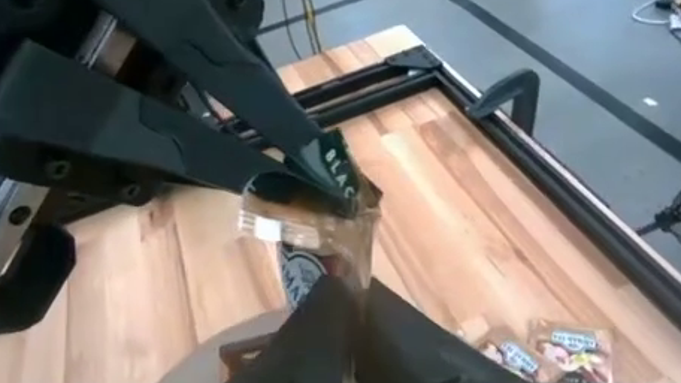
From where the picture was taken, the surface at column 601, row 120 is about 182.7 centimetres away.
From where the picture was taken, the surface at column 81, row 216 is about 60.1 centimetres away.
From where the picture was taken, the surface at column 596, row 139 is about 175.9 centimetres away.
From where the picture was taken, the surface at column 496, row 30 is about 234.7 centimetres away.
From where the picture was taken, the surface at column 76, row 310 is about 50.1 centimetres away.
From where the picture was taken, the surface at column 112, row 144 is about 10.2 centimetres away.
